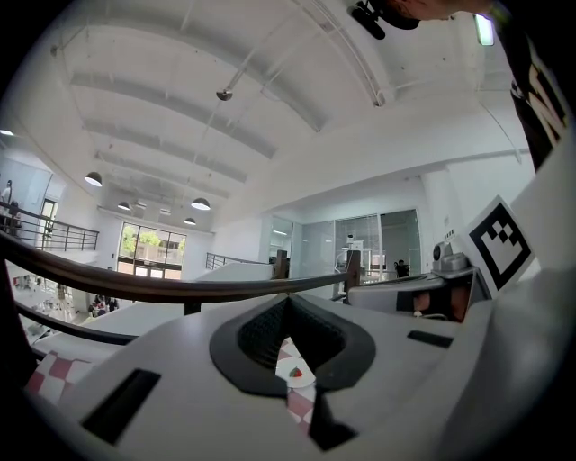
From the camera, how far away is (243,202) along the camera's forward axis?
4.05m

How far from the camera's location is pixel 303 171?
241.5 centimetres

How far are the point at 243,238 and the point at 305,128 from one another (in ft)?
11.09

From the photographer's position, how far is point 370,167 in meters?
1.52

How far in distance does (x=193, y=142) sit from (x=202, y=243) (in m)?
4.65

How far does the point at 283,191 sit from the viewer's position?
106.72 inches

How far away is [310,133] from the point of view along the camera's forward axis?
2388mm

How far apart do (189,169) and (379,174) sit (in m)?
5.00

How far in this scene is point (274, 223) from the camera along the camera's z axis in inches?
162.63

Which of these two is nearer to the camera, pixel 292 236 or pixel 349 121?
pixel 349 121

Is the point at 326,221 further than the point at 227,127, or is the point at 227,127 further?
the point at 326,221

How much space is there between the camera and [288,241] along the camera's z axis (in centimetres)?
437.8

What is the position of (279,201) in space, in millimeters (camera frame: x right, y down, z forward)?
(-169, -567, 2746)

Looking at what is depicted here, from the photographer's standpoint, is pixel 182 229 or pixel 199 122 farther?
pixel 182 229

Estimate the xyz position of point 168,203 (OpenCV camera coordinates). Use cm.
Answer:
(-527.0, -114.5, 484.6)

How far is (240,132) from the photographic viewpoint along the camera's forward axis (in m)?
2.69

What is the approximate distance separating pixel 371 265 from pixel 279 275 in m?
2.29

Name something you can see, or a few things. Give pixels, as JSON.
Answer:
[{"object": "plate", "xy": [291, 362]}]
